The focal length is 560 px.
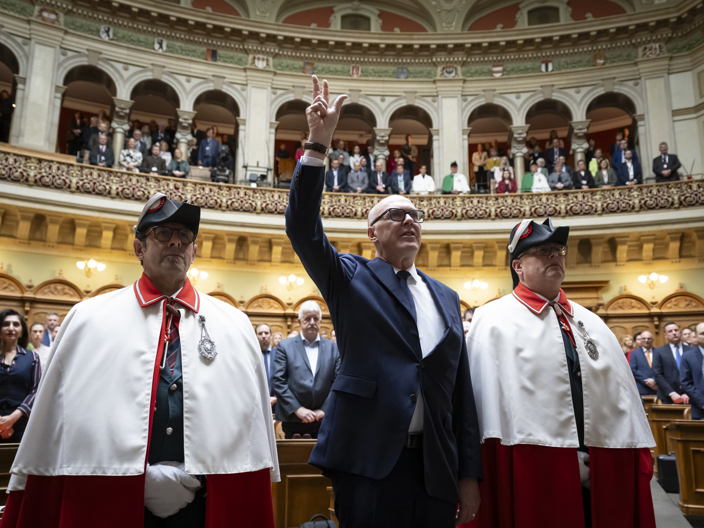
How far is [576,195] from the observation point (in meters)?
12.6

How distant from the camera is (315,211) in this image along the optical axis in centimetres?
186

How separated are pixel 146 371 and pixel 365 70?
47.4ft

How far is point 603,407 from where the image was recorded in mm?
2234

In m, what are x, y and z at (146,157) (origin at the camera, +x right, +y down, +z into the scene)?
(-4.64, -2.41, 12.77)

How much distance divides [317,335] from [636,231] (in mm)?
9688

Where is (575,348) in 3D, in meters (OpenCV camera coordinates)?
(0.95, 0.36, 2.35)

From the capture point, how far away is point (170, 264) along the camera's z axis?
6.32ft

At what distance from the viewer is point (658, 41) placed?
13.5m

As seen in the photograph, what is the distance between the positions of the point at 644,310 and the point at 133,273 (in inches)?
438

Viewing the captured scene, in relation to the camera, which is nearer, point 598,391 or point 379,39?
point 598,391

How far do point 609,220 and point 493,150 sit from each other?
12.5 feet

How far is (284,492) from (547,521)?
1940 millimetres

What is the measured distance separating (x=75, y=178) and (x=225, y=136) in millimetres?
5620

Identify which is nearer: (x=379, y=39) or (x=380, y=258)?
(x=380, y=258)

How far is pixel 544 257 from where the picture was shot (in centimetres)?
243

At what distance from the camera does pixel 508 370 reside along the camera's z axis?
2.29 metres

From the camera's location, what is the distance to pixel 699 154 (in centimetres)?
1261

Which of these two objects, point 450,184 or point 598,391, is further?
point 450,184

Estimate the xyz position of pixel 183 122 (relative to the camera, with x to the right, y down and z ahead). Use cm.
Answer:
(-420, -353, 1407)

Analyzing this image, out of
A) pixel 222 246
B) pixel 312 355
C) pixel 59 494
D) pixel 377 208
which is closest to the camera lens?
pixel 59 494

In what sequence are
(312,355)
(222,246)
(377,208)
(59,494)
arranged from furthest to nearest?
1. (222,246)
2. (312,355)
3. (377,208)
4. (59,494)

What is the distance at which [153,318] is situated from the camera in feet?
6.09
